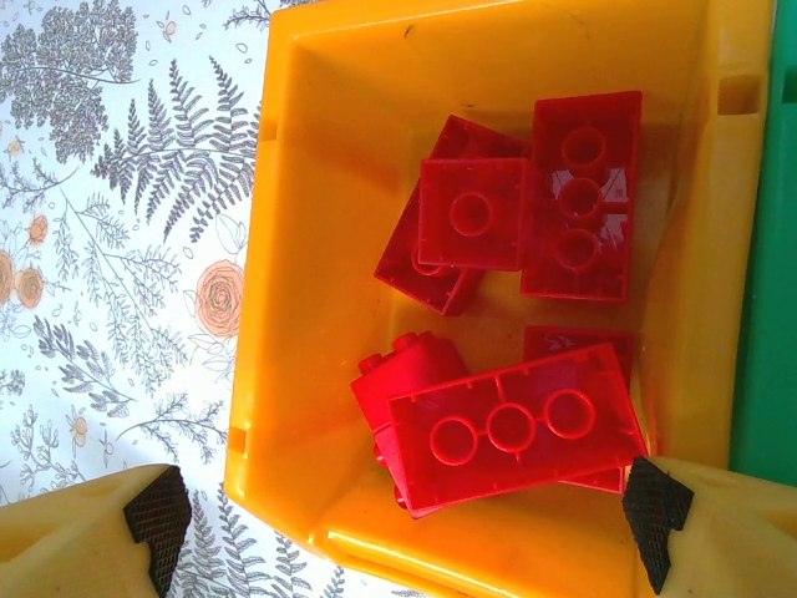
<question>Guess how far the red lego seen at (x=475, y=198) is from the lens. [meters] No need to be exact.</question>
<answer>About 0.14 meters from the camera.</answer>
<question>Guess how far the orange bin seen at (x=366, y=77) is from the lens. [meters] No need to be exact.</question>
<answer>About 0.15 meters from the camera.</answer>
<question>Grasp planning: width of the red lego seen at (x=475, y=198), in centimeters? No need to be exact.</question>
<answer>Probably around 3 centimeters.</answer>
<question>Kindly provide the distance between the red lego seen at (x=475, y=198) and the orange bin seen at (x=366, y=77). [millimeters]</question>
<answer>Estimated: 50 millimeters.</answer>
